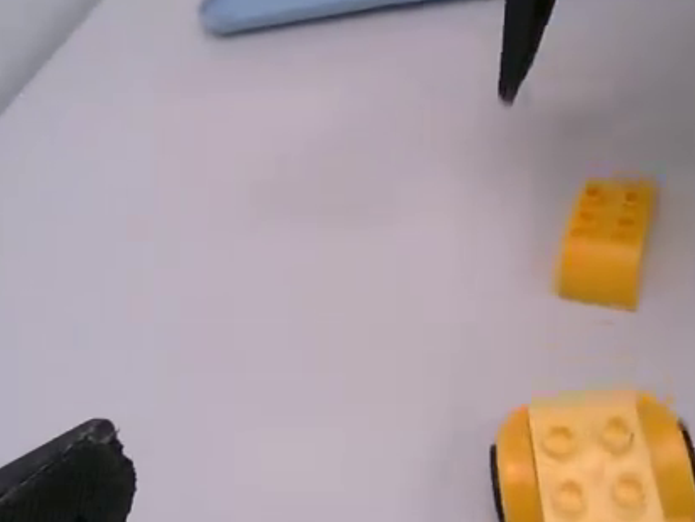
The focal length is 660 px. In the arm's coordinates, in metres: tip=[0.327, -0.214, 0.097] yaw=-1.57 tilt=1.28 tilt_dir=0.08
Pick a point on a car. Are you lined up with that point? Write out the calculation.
Car: pixel (604, 511)
Going straight down, the gripper lands: below the image
Offset right in the image ~ 0.020 m
Offset up in the image ~ 0.030 m
Image right, in the arm's axes = (cos(yaw), sin(yaw)) = (cos(-1.57), sin(-1.57)) = (0.001, -1.000)
Image up, in the arm's axes = (-sin(yaw), cos(yaw)) = (1.000, 0.001)
Move = offset right * image right + offset up * image up = 0.020 * (0.001, -1.000) + 0.030 * (1.000, 0.001) = (0.030, -0.020) m
Goal = tip + move = (0.327, -0.214) + (0.030, -0.020) = (0.357, -0.234) m
Distance to move = sqrt(0.030**2 + (-0.020)**2) = 0.036 m
Lined up (within 0.02 m)? 0.036 >= 0.02, so no
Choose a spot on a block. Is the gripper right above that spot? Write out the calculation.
Block: pixel (608, 247)
Going straight down, the gripper lands: below the image
Offset right in the image ~ 0.039 m
Offset up in the image ~ 0.137 m
Image right, in the arm's axes = (cos(yaw), sin(yaw)) = (cos(-1.57), sin(-1.57)) = (0.001, -1.000)
Image up, in the arm's axes = (-sin(yaw), cos(yaw)) = (1.000, 0.001)
Move = offset right * image right + offset up * image up = 0.039 * (0.001, -1.000) + 0.137 * (1.000, 0.001) = (0.137, -0.039) m
Goal = tip + move = (0.327, -0.214) + (0.137, -0.039) = (0.464, -0.253) m
Distance to move = sqrt(0.137**2 + (-0.039)**2) = 0.142 m
Lined up (within 0.02 m)? 0.142 >= 0.02, so no
